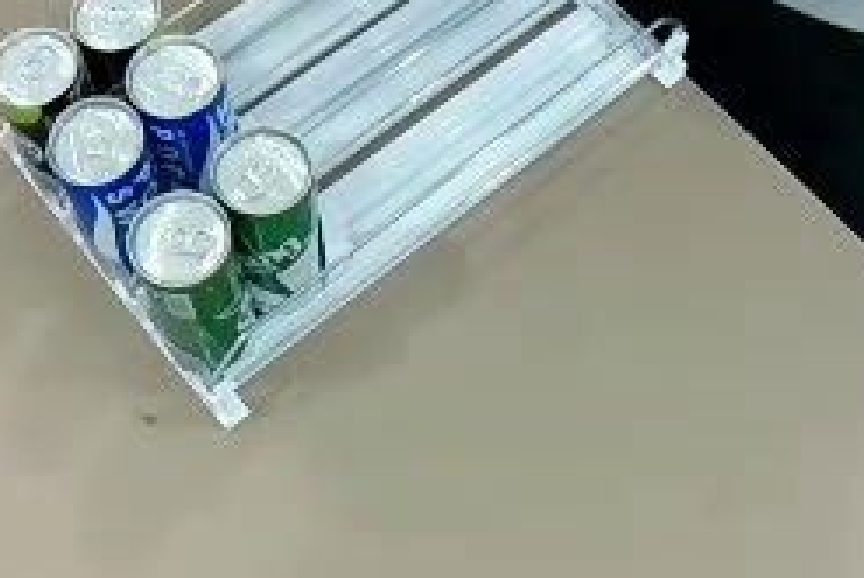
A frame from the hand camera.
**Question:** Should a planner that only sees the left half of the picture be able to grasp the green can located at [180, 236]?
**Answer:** Yes.

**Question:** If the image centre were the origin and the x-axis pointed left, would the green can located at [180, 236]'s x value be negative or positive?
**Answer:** Positive.

